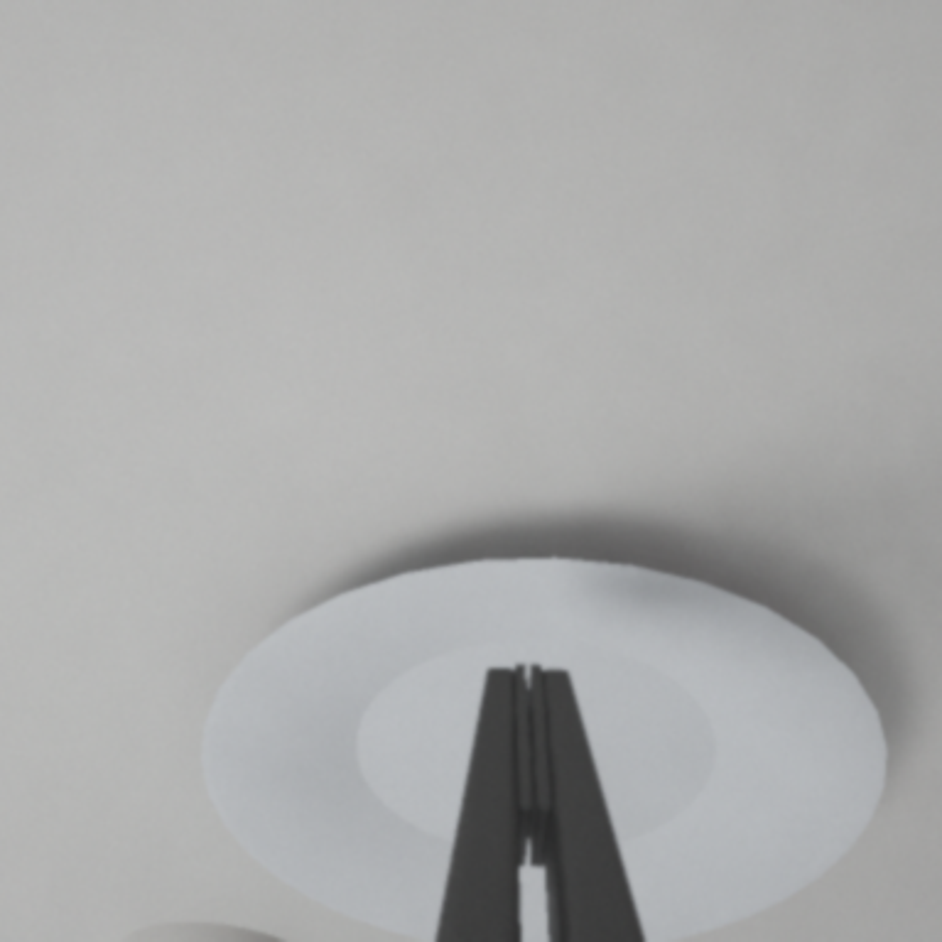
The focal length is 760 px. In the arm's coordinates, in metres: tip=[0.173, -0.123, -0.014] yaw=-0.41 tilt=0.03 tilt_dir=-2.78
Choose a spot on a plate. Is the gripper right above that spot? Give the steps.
Plate: at (663, 697)
Where the gripper would land: (523, 581)
Error right in the picture ≈ 0.039 m
Error up in the picture ≈ -0.050 m
Picture right, in the arm's axes = (cos(yaw), sin(yaw)) = (cos(-0.41), sin(-0.41)) = (0.917, -0.399)
Picture up, in the arm's axes = (-sin(yaw), cos(yaw)) = (0.399, 0.917)
Move = error right * picture right + error up * picture up = 0.039 * (0.917, -0.399) + (-0.050) * (0.399, 0.917) = (0.016, -0.061) m
Goal = tip + move = (0.173, -0.123) + (0.016, -0.061) = (0.189, -0.184) m
Length of the move = sqrt(0.016^2 + (-0.061)^2) = 0.063 m
Lined up (within 0.02 m)? 0.063 >= 0.02, so no
